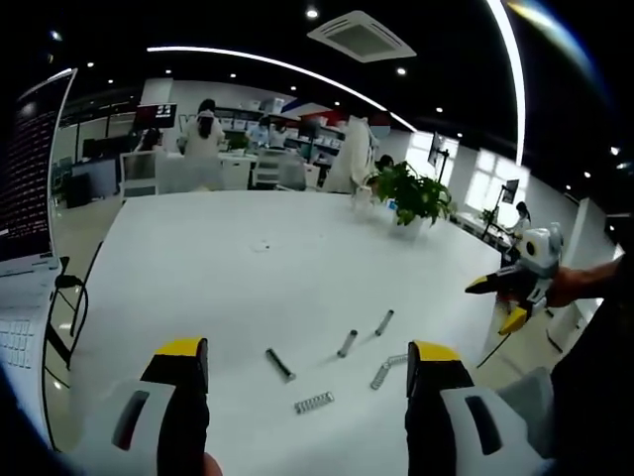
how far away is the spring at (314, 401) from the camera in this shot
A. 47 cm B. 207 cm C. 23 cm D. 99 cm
C
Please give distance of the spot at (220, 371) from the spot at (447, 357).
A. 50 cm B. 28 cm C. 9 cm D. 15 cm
B
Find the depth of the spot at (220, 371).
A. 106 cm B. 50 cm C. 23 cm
C
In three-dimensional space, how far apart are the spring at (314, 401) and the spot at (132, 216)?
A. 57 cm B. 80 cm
B
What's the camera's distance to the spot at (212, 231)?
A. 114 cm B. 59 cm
B
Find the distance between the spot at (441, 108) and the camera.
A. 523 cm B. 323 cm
B
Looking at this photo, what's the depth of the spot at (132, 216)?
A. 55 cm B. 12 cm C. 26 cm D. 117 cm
A
